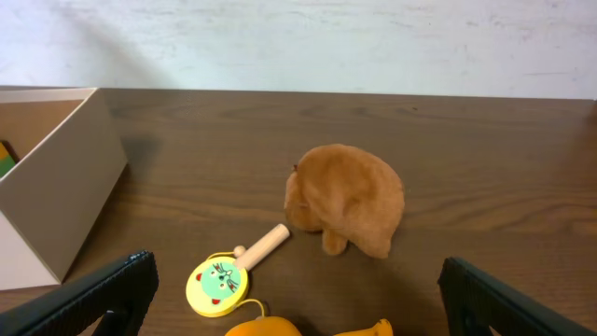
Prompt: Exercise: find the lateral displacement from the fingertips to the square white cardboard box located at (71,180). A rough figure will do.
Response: left: 20 centimeters

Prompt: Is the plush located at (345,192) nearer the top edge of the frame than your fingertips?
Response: yes

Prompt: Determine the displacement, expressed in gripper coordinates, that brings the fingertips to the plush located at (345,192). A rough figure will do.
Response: right: 4 centimeters, down: 5 centimeters, forward: 14 centimeters

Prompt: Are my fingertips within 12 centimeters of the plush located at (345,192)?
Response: no

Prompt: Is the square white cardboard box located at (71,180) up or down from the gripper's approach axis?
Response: down

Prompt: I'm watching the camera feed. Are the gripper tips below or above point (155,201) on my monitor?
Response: below

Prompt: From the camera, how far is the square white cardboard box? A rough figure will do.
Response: 27 centimeters

